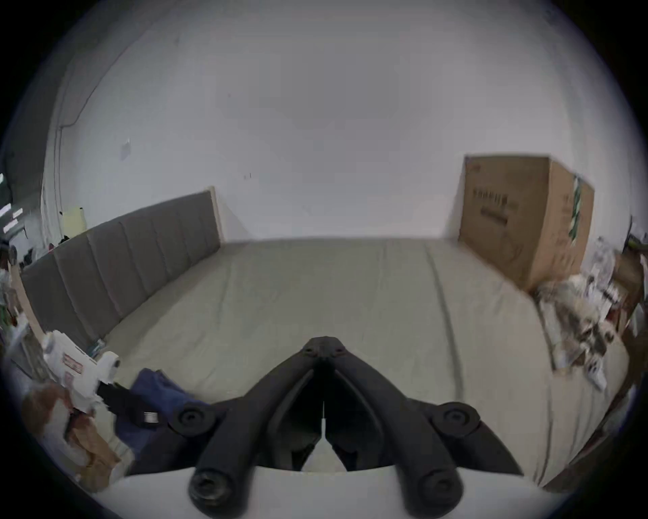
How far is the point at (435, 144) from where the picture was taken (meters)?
0.798 meters
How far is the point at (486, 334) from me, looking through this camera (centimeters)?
34.1 centimeters
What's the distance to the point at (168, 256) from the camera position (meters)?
0.695 meters
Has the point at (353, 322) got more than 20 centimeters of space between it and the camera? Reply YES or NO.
YES
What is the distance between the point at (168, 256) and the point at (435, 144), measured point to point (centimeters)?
145.1 centimeters
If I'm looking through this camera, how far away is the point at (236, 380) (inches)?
12.0 inches
